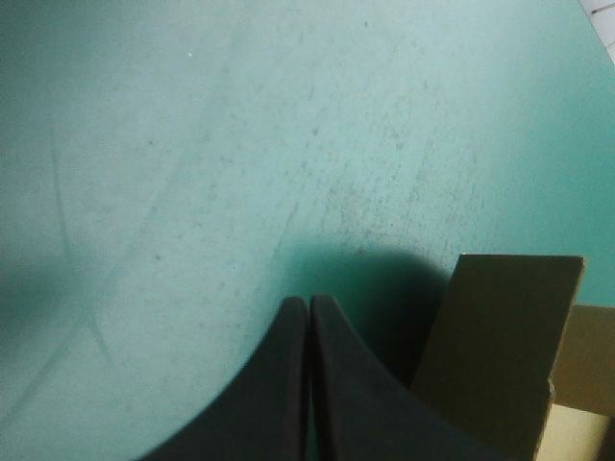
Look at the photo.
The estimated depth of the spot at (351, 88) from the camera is twenty-nine centimetres.
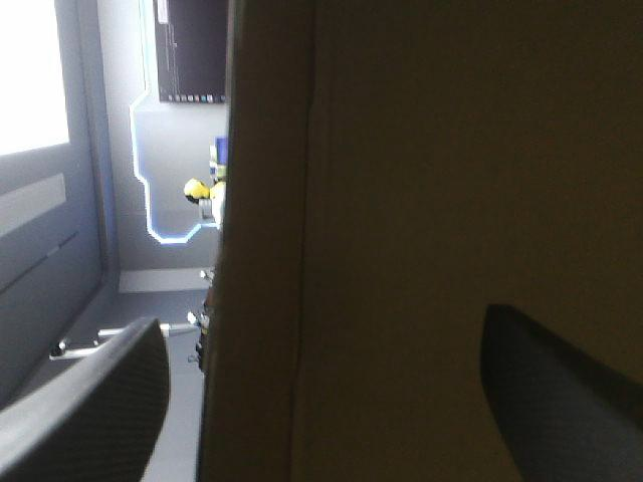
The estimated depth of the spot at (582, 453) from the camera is eight centimetres.
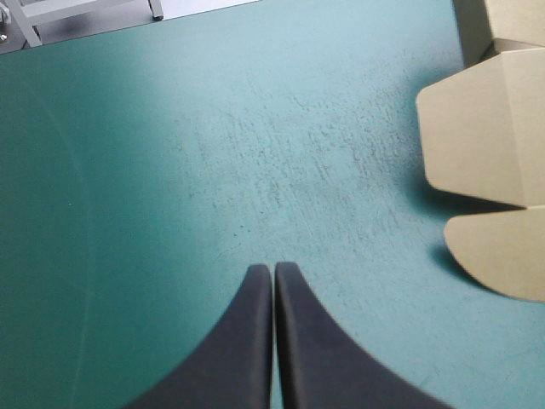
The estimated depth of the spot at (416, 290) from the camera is forty-five centimetres.
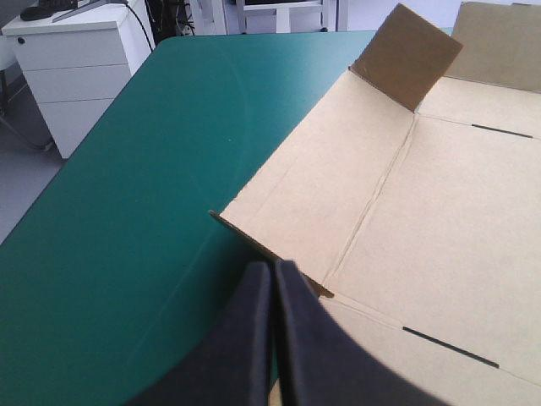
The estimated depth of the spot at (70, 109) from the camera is one hundred seventy-four centimetres.
